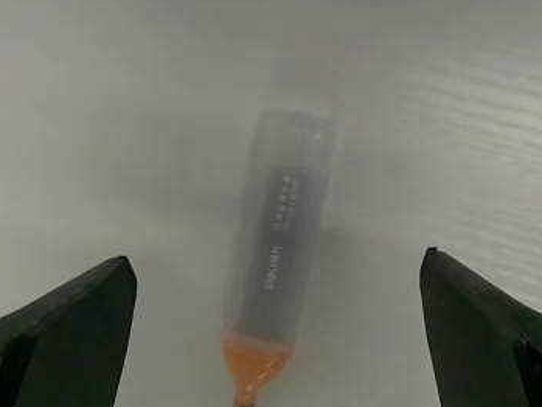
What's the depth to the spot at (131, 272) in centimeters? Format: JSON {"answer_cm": 15.3}
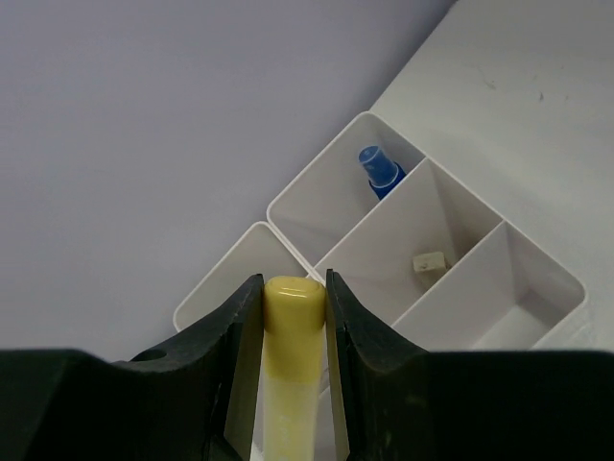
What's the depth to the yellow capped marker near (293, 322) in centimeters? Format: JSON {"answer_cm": 13.4}
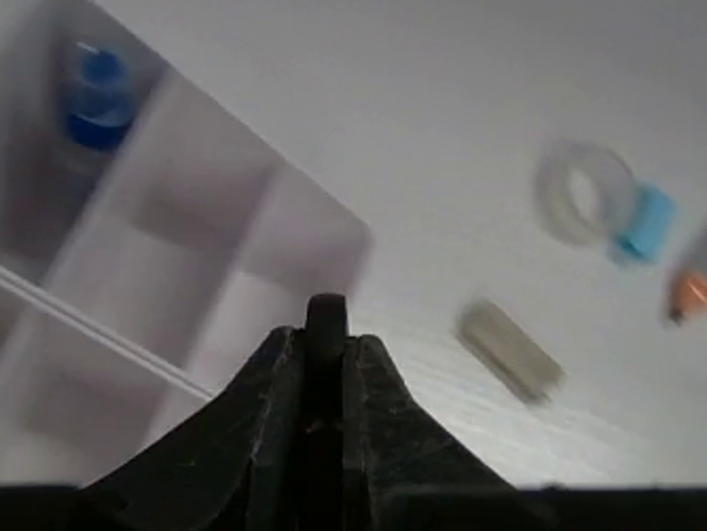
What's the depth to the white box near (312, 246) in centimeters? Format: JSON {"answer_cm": 36.5}
